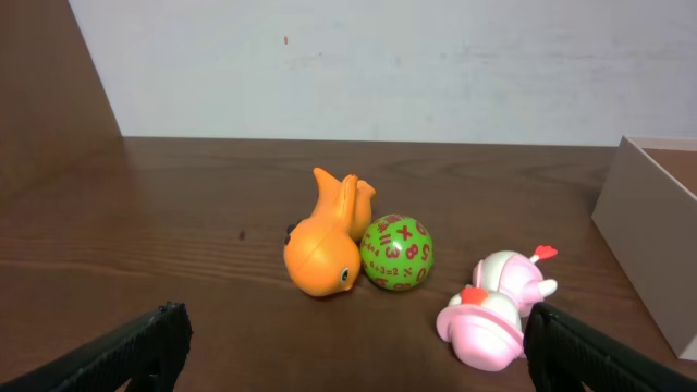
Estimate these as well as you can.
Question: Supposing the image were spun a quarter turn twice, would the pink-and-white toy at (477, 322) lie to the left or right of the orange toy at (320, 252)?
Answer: Left.

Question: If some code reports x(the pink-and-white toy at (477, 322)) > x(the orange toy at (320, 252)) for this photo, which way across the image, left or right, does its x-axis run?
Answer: Right.

